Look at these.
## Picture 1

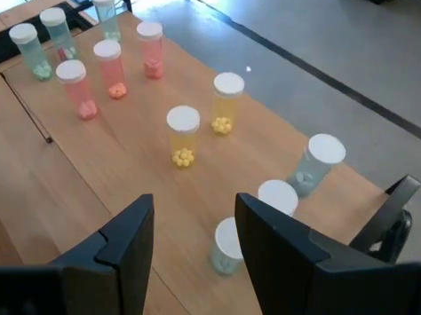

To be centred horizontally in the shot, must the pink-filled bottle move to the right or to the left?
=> right
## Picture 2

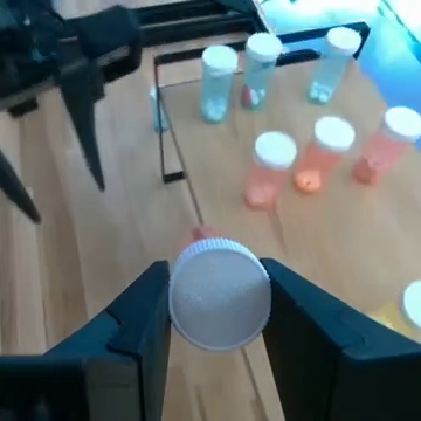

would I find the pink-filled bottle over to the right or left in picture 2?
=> right
